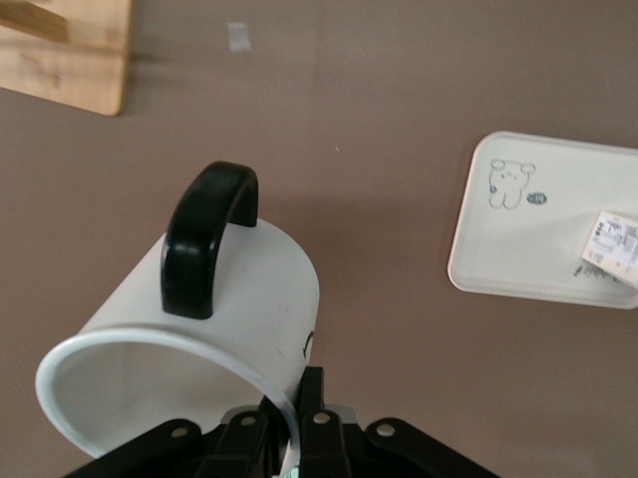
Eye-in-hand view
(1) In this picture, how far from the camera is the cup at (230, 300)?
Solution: 5.5 in
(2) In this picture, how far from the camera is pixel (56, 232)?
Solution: 20.7 in
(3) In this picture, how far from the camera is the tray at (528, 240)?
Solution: 21.0 in
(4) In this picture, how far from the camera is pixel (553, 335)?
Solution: 22.9 in
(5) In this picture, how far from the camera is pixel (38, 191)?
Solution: 20.0 in
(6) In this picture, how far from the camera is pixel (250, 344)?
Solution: 5.2 in
